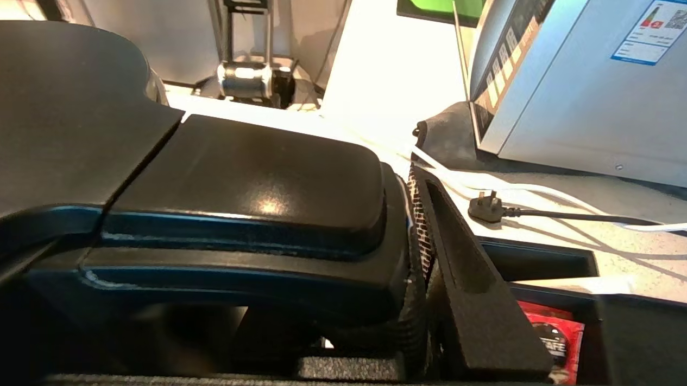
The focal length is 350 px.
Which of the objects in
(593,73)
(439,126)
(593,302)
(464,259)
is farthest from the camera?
(439,126)

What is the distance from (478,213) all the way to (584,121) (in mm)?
160

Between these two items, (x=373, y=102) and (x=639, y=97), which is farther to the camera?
(x=373, y=102)

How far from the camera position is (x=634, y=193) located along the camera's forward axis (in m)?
0.444

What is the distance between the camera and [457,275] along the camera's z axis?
78mm

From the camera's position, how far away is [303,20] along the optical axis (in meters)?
1.445

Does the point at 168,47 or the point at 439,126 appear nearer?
the point at 439,126

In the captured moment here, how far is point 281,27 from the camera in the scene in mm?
1461

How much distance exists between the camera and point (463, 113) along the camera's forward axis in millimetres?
488

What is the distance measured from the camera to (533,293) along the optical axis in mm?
279

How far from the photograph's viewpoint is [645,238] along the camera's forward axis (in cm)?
40.7

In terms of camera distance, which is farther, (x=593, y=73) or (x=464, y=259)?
(x=593, y=73)

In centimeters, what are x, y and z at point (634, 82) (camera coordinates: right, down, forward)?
(29.4, -11.2, 34.9)

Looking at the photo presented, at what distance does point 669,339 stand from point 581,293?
0.058 m

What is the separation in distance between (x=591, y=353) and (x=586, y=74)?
26.3 cm

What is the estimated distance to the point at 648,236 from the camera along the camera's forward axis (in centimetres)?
41.0

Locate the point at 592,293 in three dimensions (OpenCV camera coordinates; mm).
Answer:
(198, 80, 275)

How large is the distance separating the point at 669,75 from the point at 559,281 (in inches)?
9.59

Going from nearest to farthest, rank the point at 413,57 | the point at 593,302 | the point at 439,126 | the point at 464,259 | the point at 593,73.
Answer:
the point at 464,259 → the point at 593,302 → the point at 593,73 → the point at 439,126 → the point at 413,57

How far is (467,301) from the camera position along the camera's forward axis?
7.2 cm

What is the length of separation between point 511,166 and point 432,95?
0.171 meters

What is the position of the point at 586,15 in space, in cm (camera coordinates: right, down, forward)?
(21.8, -15.9, 31.0)

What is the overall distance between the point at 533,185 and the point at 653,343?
20.5 centimetres
